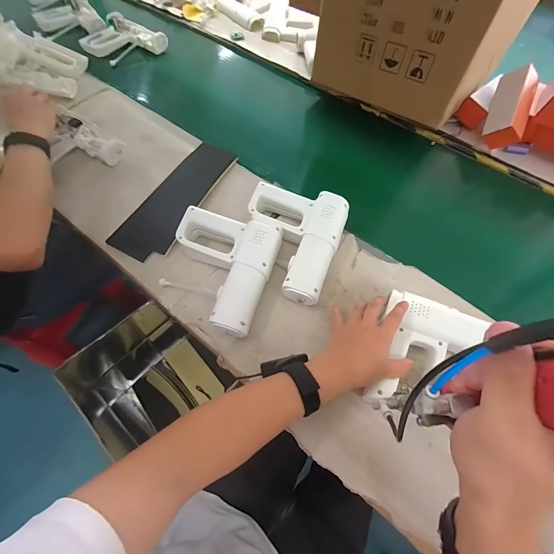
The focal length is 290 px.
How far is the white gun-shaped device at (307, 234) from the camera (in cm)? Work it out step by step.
Endpoints: (299, 195), (300, 303)
Actual size ≈ 19.9 cm
Size in the image = √((300 − 299)² + (303 − 195)²) = 108 px
Depth = focal length × actual size ÷ size in the image = 290 × 19.9 ÷ 108 = 53.4 cm
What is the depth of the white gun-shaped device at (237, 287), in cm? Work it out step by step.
Endpoints: (260, 222), (224, 331)
Actual size ≈ 20.1 cm
Size in the image = √((260 − 224)² + (331 − 222)²) = 115 px
Depth = focal length × actual size ÷ size in the image = 290 × 20.1 ÷ 115 = 50.7 cm
